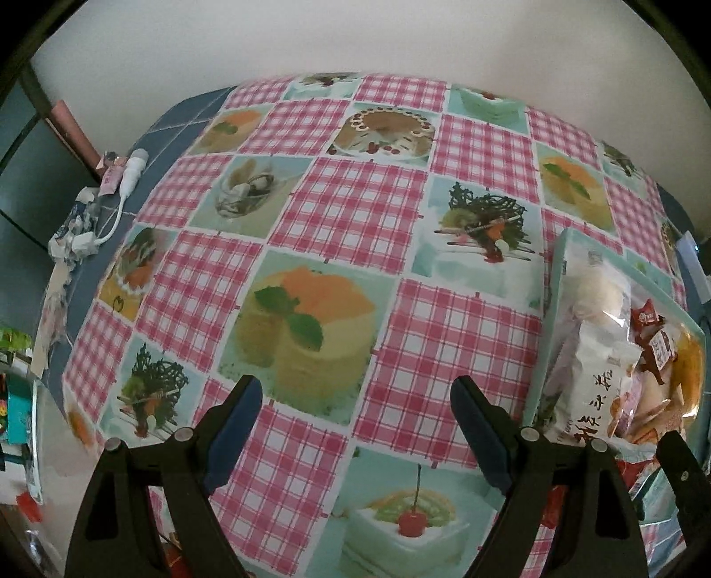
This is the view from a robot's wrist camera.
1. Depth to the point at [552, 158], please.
0.234 m
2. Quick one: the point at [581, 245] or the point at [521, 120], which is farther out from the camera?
The point at [521, 120]
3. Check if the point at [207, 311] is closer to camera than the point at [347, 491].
Nope
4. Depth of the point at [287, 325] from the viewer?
0.199 m
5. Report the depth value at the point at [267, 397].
0.181 m
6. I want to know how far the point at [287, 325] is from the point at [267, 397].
0.056 m
